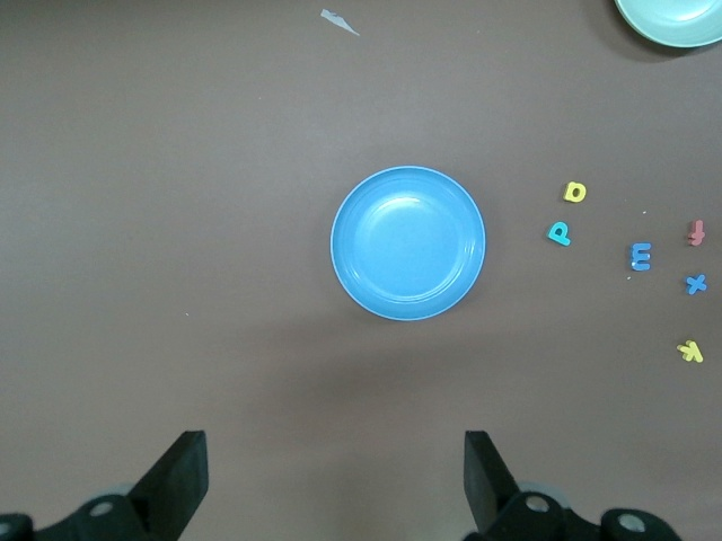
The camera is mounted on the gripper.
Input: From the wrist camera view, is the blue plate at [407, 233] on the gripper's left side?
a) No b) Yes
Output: a
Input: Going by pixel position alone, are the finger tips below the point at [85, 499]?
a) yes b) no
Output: b
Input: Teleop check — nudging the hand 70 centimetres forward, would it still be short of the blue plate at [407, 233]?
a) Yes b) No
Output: b
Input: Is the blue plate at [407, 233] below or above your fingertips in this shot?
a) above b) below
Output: a
